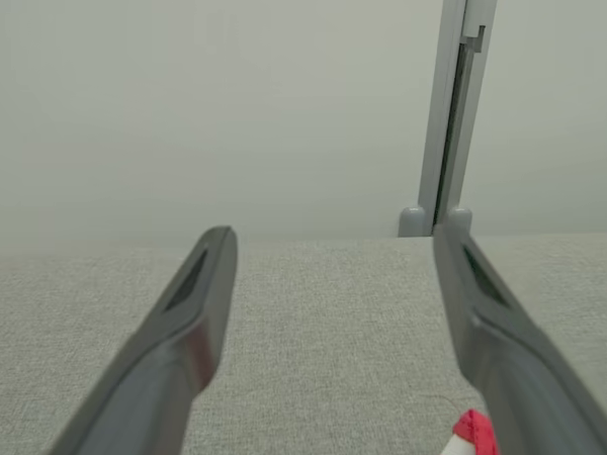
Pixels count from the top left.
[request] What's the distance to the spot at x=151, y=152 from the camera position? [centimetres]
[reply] Depth: 70.6 centimetres.
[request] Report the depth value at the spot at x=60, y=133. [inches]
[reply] 27.1 inches, roughly.
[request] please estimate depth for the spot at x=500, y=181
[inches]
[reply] 29.6 inches.
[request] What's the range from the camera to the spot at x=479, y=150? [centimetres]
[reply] I'd estimate 72.4 centimetres.
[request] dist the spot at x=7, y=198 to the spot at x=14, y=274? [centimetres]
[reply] Straight line: 40.3 centimetres.
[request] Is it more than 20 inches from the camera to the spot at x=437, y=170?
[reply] Yep
